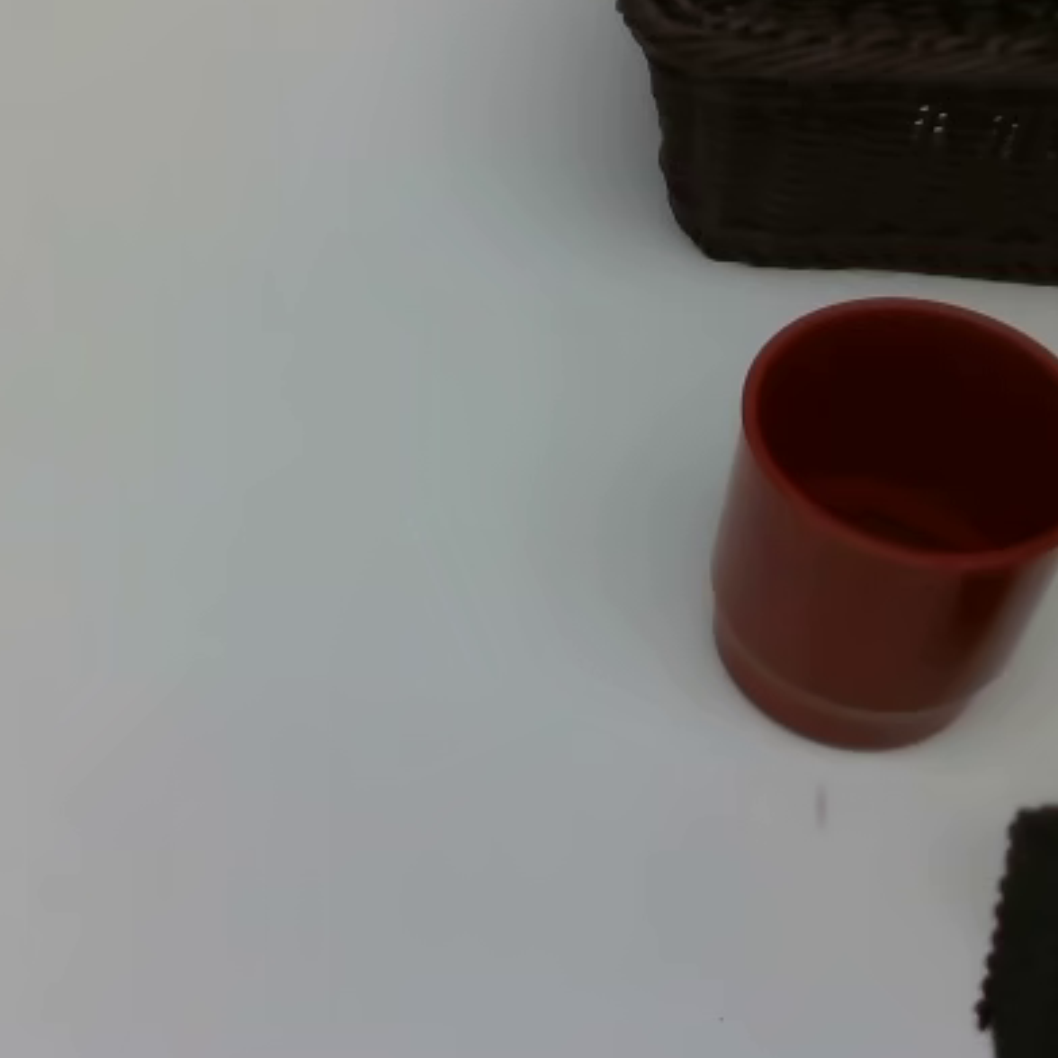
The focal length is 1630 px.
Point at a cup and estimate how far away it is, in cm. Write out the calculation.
Pixel: (924, 460)
Opposite edges: (758, 709), (994, 322)
Size in the image = √((994 − 758)² + (709 − 322)²) = 453 px
Actual size ≈ 11.0 cm
Depth = focal length × actual size ÷ size in the image = 1630 × 11.0 ÷ 453 = 39.6 cm
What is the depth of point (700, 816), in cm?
39.7
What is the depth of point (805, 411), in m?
0.406
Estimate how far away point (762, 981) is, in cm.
37.1
